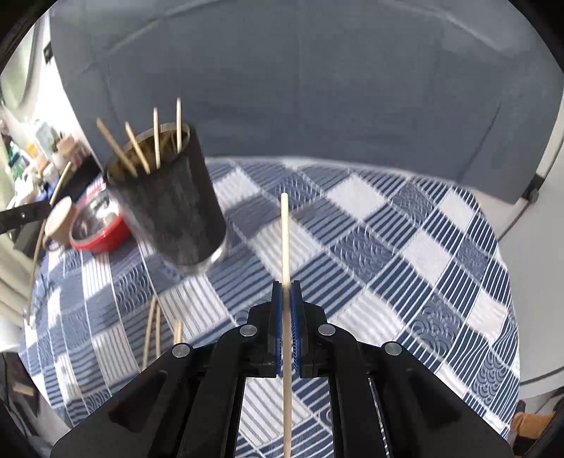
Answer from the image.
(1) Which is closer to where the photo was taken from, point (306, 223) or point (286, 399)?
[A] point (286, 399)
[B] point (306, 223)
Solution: [A] point (286, 399)
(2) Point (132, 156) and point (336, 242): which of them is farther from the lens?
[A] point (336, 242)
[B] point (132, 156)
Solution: [A] point (336, 242)
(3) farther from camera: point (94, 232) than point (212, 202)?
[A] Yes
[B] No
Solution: [A] Yes
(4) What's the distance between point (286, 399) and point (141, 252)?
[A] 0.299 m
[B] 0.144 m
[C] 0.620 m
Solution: [A] 0.299 m
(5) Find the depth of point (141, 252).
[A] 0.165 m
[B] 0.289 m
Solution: [B] 0.289 m
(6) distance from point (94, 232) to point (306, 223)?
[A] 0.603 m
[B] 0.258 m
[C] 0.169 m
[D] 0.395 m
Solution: [D] 0.395 m
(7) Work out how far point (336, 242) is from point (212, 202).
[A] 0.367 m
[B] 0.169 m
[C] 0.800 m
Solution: [B] 0.169 m
